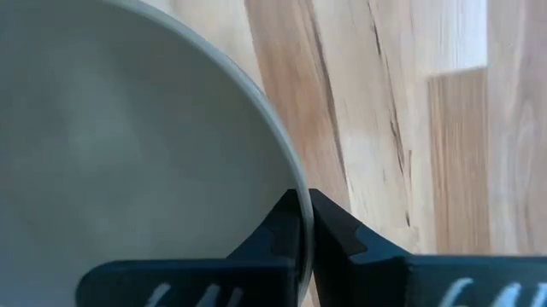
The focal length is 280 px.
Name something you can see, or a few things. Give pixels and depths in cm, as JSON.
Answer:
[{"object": "olive grey-green bowl", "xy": [129, 145], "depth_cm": 12.3}]

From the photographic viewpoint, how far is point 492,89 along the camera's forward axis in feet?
0.527

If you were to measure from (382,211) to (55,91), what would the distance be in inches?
7.84

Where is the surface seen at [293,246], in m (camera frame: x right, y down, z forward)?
(0.004, 0.021, 0.063)

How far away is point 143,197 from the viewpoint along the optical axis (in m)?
0.130

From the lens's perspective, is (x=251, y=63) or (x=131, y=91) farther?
(x=251, y=63)

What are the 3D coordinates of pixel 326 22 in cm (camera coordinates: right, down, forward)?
(3.0, -8.1, 16.8)

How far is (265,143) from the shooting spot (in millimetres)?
102

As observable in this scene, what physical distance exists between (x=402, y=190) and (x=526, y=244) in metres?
0.088

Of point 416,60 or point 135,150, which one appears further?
point 416,60

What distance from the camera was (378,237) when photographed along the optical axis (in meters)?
0.068

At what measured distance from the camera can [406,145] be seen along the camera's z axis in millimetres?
181

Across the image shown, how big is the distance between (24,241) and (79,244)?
0.080ft

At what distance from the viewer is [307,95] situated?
0.605ft

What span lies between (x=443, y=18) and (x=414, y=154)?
0.268 ft

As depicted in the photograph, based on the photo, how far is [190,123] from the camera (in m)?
0.111

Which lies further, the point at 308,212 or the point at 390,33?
the point at 390,33

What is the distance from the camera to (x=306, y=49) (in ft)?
0.575
